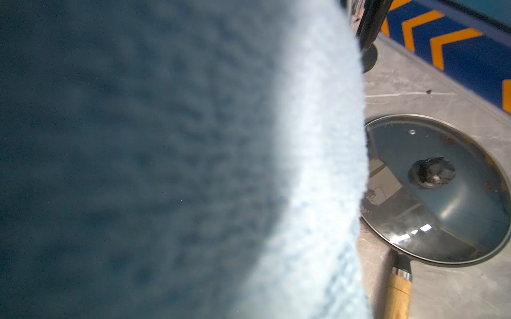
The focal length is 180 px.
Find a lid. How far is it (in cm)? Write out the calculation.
Location: (437, 207)
Edge pixels: (433, 264), (441, 120)
Size in pixels = √((441 − 433)² + (264 − 120)²) = 144 px
Real size ≈ 25.2 cm
Distance from the camera = focal length × real size / size in pixels = 180 × 25.2 / 144 = 31.5 cm
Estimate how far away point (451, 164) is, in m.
0.268
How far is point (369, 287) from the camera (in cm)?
28.2
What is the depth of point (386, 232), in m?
0.297
